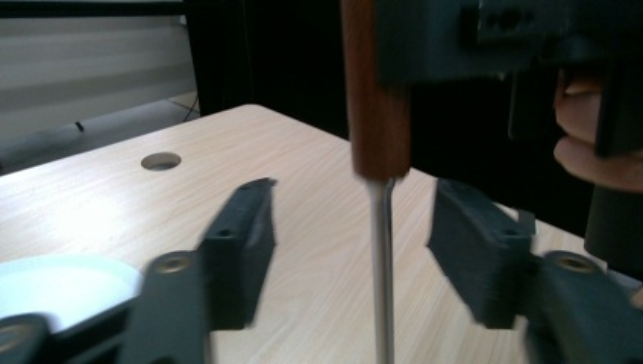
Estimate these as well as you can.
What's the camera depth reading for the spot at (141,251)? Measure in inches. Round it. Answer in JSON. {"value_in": 12}
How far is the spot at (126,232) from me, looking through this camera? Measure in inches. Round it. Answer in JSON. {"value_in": 13}
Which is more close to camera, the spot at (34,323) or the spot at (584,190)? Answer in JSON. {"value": "spot at (34,323)"}
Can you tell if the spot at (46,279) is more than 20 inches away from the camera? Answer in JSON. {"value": false}
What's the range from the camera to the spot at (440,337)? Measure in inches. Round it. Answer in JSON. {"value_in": 11}
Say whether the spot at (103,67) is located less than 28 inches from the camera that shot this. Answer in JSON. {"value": false}
